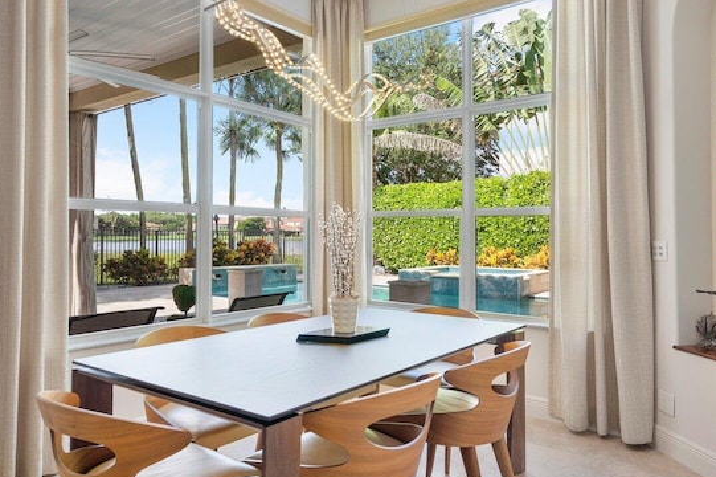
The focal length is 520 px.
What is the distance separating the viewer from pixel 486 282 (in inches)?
160

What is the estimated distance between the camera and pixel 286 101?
4410mm

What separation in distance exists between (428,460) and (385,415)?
1307 mm

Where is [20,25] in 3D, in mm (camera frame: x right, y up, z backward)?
(-1672, 1053, -2578)

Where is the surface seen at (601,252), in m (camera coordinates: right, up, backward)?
(1.50, -0.09, -3.25)

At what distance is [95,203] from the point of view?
3133 mm

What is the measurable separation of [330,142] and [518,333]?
2444mm

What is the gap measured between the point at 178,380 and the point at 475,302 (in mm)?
2864

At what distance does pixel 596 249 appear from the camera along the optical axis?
10.6 ft

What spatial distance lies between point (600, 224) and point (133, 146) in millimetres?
2978

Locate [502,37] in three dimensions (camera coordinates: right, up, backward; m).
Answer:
(1.09, 1.51, -3.97)

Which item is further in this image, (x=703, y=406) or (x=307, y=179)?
(x=307, y=179)

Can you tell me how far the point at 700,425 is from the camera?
9.14 ft

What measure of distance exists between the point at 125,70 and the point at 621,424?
3.71 meters

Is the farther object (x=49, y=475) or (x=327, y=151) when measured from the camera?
(x=327, y=151)

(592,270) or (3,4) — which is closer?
(3,4)

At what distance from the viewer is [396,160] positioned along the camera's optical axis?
4.54 metres

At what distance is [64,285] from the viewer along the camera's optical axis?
2766mm

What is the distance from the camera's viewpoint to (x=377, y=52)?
15.2 feet

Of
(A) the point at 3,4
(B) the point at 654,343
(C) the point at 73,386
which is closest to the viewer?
(C) the point at 73,386

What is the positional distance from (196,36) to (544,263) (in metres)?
2.97

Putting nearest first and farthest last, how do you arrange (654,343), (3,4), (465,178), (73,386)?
(73,386) → (3,4) → (654,343) → (465,178)

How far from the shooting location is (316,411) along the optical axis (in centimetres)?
148
